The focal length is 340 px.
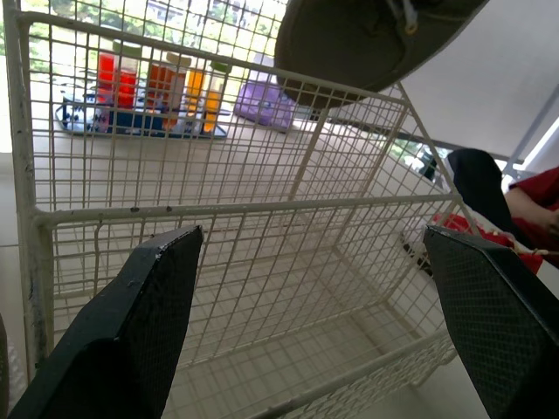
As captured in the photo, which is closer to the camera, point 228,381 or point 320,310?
point 228,381

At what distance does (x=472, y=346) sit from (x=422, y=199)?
0.17m

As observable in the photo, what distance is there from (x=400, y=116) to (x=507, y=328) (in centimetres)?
24.7

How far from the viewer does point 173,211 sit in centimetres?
12.8

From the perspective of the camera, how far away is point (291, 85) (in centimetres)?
27.3

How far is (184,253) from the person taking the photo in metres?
0.09

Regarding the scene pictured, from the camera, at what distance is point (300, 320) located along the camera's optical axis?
0.974 feet

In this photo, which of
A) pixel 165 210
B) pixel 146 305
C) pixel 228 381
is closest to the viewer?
pixel 146 305

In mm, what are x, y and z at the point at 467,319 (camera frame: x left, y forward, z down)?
(-42, 77, 24)

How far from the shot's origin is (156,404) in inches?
2.66

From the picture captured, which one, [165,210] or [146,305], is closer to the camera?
[146,305]

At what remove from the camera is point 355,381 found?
153 mm

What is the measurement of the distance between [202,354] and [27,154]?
0.552ft

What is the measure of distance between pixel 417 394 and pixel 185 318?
252mm

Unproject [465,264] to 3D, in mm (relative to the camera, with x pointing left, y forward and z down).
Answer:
(-43, 80, 12)

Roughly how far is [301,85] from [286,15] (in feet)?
0.17

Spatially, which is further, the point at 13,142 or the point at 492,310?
the point at 13,142

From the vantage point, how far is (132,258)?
7.2 cm

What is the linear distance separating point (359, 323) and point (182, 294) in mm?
267

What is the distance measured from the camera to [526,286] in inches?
2.57

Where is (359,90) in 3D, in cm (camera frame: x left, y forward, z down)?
(-6.1, 26.7, -9.6)

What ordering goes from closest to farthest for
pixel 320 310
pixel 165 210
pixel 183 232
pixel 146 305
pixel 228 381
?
pixel 146 305, pixel 183 232, pixel 165 210, pixel 228 381, pixel 320 310

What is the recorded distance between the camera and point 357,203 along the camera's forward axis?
21.1 centimetres
